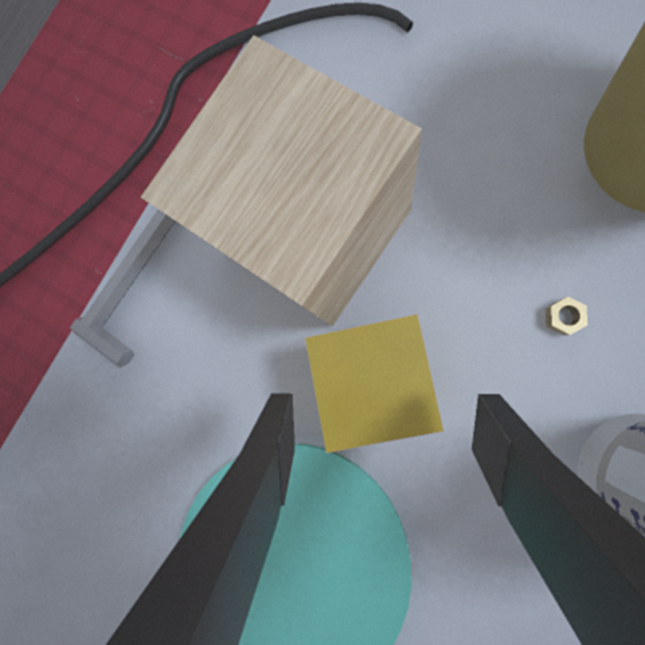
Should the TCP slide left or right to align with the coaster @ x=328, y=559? Should be left.
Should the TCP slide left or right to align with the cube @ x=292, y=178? Should be left.
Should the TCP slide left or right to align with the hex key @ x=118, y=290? Should be left.
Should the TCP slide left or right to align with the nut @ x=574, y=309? Should be right.
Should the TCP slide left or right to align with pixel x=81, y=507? Should be left.
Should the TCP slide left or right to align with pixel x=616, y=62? Should be right.
